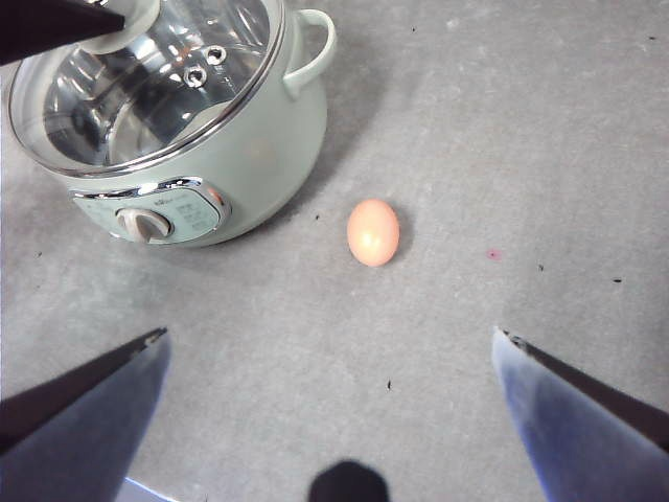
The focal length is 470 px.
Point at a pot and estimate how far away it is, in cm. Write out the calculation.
Pixel: (267, 135)
Edges: (9, 123), (325, 123)
Apparent size = 325 - 9 = 316 px
Physical size: about 25.0 cm
Distance from the camera = focal length * physical size / apparent size = 470 * 25.0 / 316 = 37.2 cm
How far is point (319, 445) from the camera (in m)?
0.349
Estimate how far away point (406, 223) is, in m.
0.408
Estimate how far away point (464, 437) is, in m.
0.328
